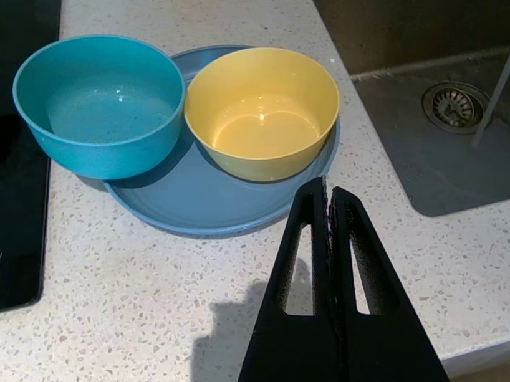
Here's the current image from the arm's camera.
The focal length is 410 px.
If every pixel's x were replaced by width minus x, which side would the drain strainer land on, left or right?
left
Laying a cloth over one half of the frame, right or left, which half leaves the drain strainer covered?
right
